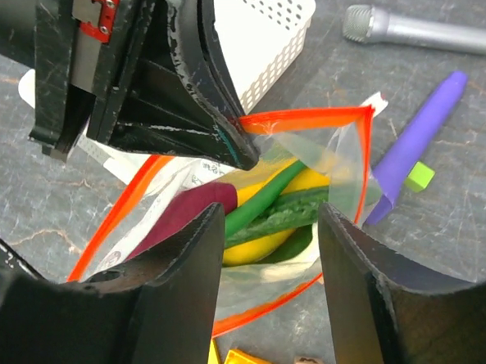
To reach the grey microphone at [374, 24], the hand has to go right.
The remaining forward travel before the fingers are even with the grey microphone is 34.6 centimetres.
